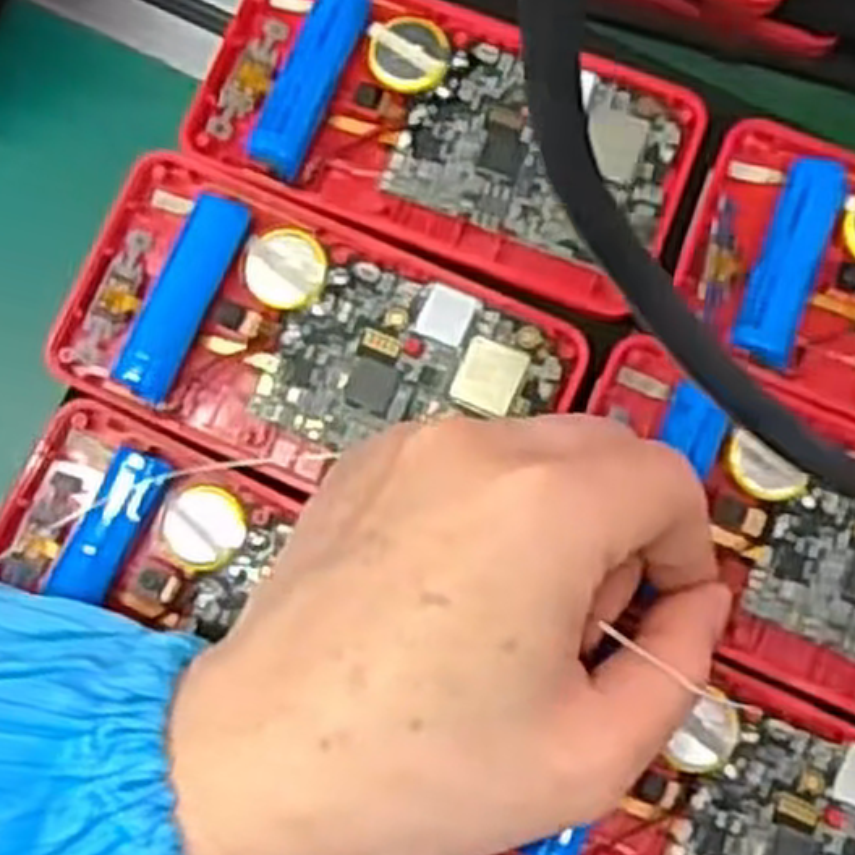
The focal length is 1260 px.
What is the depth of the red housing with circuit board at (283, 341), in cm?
30.3
